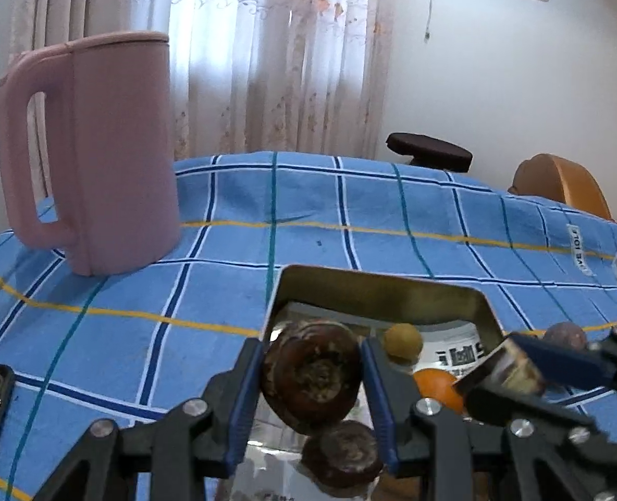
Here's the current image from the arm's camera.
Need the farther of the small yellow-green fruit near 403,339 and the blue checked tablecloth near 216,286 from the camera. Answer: The blue checked tablecloth is the more distant one.
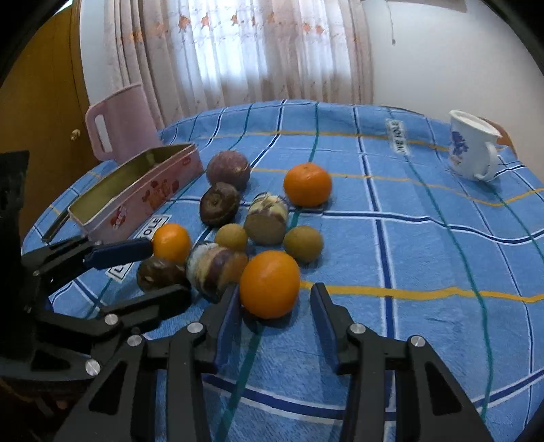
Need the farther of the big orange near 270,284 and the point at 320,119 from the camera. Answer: The point at 320,119 is the more distant one.
